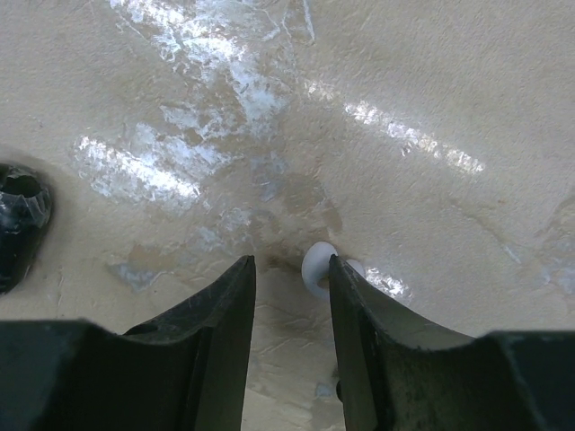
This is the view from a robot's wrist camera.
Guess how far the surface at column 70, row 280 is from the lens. 0.171 m
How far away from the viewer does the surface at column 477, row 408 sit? 0.035 m
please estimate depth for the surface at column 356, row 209 0.156 m
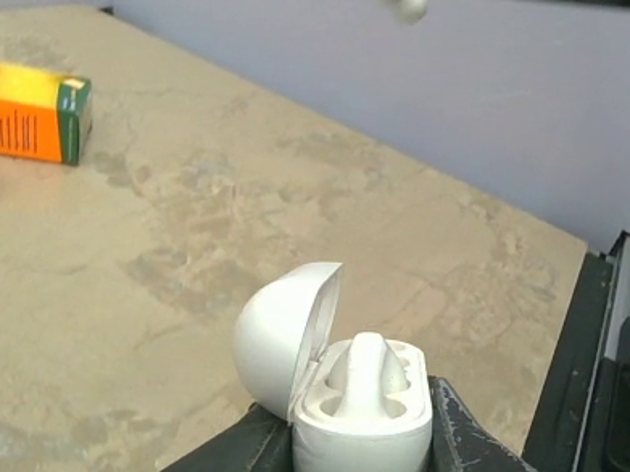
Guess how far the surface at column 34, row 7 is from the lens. 0.816 m
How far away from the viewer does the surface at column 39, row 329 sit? 0.382 m
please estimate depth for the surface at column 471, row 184 0.754 m
